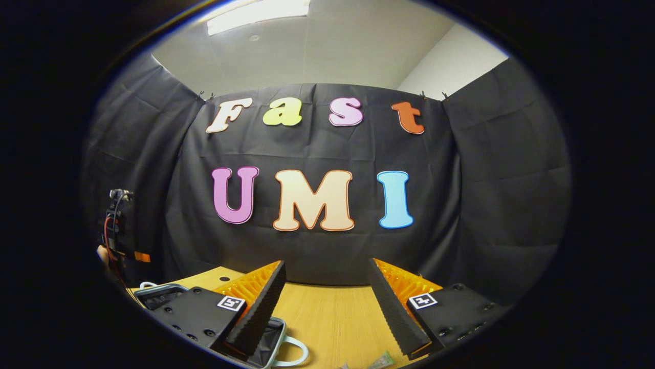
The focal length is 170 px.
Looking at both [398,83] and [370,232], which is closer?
[370,232]

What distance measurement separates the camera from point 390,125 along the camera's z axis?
2.751ft

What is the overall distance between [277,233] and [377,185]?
1.770ft

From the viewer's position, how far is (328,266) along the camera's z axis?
26.98 inches

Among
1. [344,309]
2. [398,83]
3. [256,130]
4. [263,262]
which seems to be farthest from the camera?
[398,83]

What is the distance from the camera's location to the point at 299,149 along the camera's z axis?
0.79 meters

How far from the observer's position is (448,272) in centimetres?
69.2

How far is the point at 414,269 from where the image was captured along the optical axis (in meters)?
0.70

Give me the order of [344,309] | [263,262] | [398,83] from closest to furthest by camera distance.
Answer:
[344,309], [263,262], [398,83]

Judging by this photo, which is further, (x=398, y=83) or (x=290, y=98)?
(x=398, y=83)

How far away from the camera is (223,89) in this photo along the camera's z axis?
5.906 ft

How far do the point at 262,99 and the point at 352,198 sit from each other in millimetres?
908

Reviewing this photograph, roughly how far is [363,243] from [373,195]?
26.6cm

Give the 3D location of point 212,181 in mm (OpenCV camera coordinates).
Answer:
(-626, -46, 734)

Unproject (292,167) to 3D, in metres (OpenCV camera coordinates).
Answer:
(-0.164, -0.113, 0.766)

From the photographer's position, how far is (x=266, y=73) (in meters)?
1.64

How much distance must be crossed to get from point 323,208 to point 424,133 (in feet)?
2.61

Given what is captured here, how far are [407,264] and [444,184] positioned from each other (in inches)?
21.31

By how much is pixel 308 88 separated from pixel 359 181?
0.77 meters

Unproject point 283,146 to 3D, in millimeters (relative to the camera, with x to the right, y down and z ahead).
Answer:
(-224, -241, 790)

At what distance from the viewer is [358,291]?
24.14 inches

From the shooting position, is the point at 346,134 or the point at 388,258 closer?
the point at 388,258

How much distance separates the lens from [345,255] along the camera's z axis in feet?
2.29
